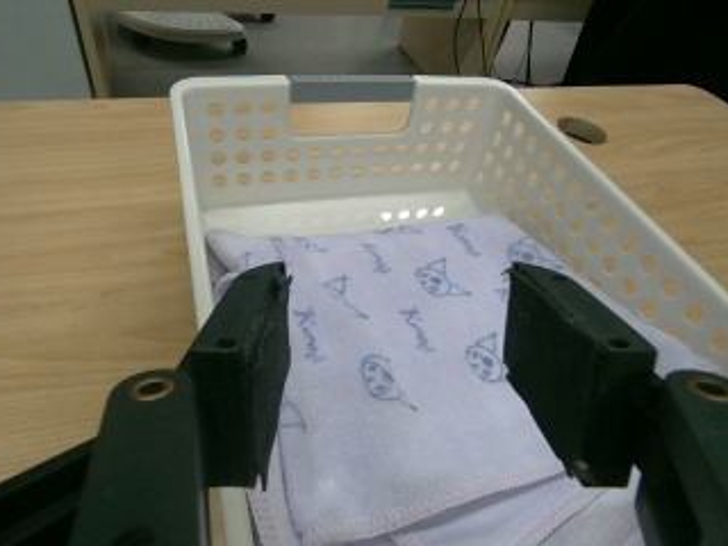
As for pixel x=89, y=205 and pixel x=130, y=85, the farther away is pixel x=130, y=85.
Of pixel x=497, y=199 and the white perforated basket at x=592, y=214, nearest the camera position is the white perforated basket at x=592, y=214.
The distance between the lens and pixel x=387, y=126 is 42 centimetres.
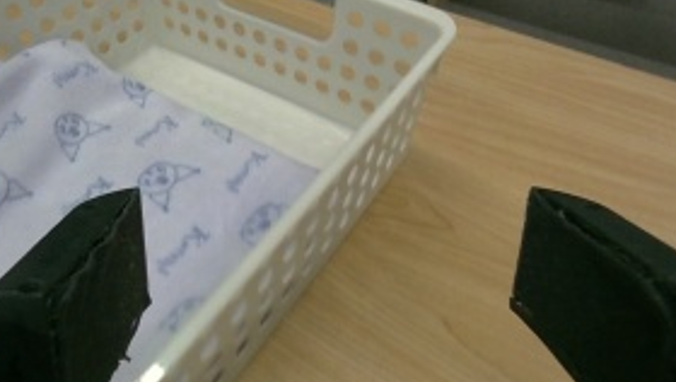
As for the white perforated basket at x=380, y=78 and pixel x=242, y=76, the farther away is pixel x=242, y=76.
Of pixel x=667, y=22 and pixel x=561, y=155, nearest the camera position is pixel x=561, y=155.
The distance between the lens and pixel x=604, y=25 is 143 centimetres.
